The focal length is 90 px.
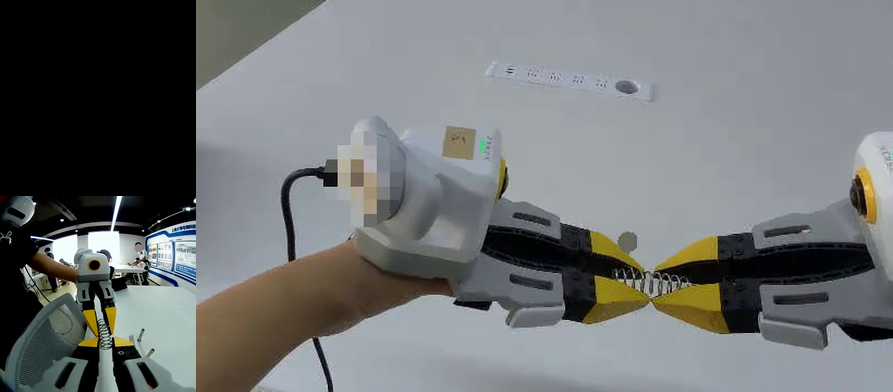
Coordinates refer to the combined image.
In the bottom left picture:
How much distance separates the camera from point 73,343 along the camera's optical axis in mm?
289

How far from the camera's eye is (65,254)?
4454mm

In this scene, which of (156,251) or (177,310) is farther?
(156,251)

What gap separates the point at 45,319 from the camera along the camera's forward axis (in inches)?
9.17

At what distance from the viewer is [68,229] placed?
3226 millimetres

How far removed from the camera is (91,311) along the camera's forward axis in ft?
0.49

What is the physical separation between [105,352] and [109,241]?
15.848ft

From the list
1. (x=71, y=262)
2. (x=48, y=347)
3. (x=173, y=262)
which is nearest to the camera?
(x=48, y=347)

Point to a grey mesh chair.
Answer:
(44, 335)

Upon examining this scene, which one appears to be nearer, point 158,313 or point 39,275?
point 158,313

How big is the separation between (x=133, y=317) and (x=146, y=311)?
0.10m

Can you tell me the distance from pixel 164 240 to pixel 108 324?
3774 millimetres

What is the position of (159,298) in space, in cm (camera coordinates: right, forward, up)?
(46.9, 53.5, -2.9)

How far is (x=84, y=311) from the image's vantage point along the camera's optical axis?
0.490 ft

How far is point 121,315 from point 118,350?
14.21 inches

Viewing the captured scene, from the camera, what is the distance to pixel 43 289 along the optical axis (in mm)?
3413

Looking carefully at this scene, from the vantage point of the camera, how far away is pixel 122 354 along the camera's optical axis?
6.3 centimetres

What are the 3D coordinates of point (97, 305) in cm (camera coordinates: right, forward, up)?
(-0.2, 51.6, -7.2)

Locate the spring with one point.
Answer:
[104,335]
